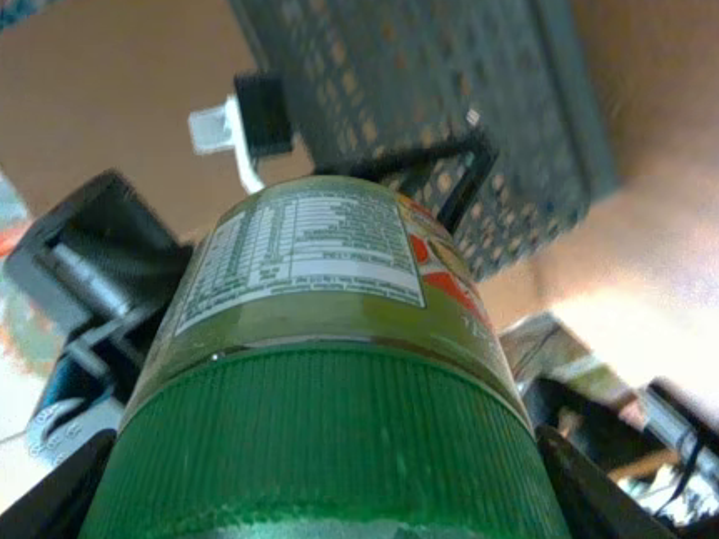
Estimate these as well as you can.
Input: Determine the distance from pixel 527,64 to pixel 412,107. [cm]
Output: 12.0
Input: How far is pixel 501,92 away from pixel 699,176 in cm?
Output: 17.8
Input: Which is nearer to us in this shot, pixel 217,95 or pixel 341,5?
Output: pixel 341,5
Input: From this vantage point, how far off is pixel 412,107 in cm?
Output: 49.2
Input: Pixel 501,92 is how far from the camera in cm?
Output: 51.2
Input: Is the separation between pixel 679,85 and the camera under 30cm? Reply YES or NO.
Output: NO
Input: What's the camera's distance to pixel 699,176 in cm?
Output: 43.1
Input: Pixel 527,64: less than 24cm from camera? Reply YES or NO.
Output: NO
